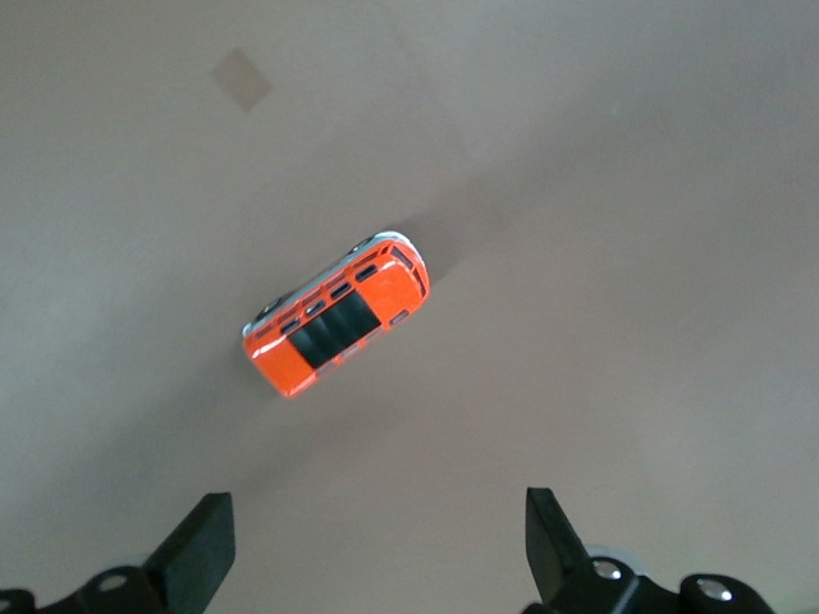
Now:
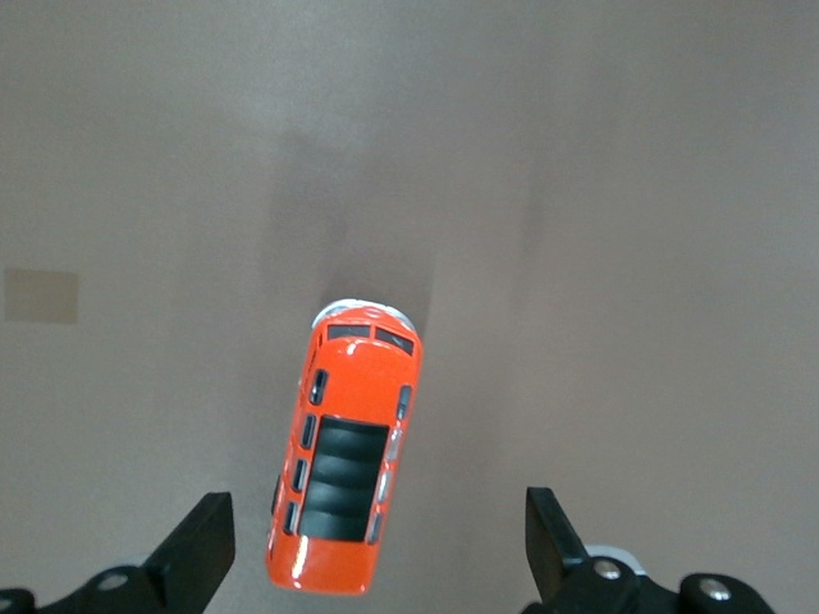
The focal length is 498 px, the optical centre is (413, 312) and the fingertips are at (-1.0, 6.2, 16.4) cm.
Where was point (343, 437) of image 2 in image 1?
[356, 310]
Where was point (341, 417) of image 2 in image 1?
[363, 298]
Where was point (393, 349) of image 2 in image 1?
[415, 287]
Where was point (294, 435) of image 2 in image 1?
[328, 284]
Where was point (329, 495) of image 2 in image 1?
[321, 331]
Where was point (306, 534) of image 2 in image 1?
[288, 338]
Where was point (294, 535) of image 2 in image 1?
[282, 333]
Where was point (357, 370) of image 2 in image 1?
[391, 282]
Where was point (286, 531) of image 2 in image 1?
[280, 329]
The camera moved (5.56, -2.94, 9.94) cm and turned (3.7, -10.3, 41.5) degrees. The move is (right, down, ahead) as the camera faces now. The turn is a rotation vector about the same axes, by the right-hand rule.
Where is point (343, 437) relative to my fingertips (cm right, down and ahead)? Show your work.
Same point in image 1: (356, 310)
Lens distortion: small
With the camera's turn undone = (356, 310) rotated by (-3.7, 10.3, -41.5) degrees = (462, 347)
Disparity in x = 462 − 343 = 119 px
Pixels from centre = 462 − 413 = 49 px
Depth = (focal length × move right − pixels from centre × move ahead) / disparity = (498 × 5.56 − 49 × 9.94) / 119 = (2768.88 − 487.06) / 119 = 2281.82 / 119 = 19.2 cm
Right of the camera = (x − centre x) × depth / focal length = (343 − 413) × 19.2 / 498 = -2.7 cm
Down from the camera = (y − centre y) × depth / focal length = (437 − 312) × 19.2 / 498 = 4.8 cm
From the fingertips = (right, down, depth) − fingertips = (-2.7, 4.8, 19.2) − (-1.0, 6.2, 16.4) = (-1.7, -1.4, 2.8) cm
Would the fingertips close on that exact spot? no
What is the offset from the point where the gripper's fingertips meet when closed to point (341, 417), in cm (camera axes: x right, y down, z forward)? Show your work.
Same point in image 1: (363, 298)
Lens distortion: small
With the camera's turn undone = (363, 298) rotated by (-3.7, 10.3, -41.5) degrees = (460, 333)
Disparity in x = 460 − 341 = 119 px
Pixels from centre = 460 − 413 = 47 px
Depth = (focal length × move right − pixels from centre × move ahead) / disparity = (498 × 5.56 − 47 × 9.94) / 119 = (2768.88 − 467.18) / 119 = 2301.7 / 119 = 19.3 cm
Right of the camera = (x − centre x) × depth / focal length = (341 − 413) × 19.3 / 498 = -2.8 cm
Down from the camera = (y − centre y) × depth / focal length = (417 − 312) × 19.3 / 498 = 4.1 cm
From the fingertips = (right, down, depth) − fingertips = (-2.8, 4.1, 19.3) − (-1.0, 6.2, 16.4) = (-1.8, -2.1, 2.9) cm
Would the fingertips close on that exact spot? no
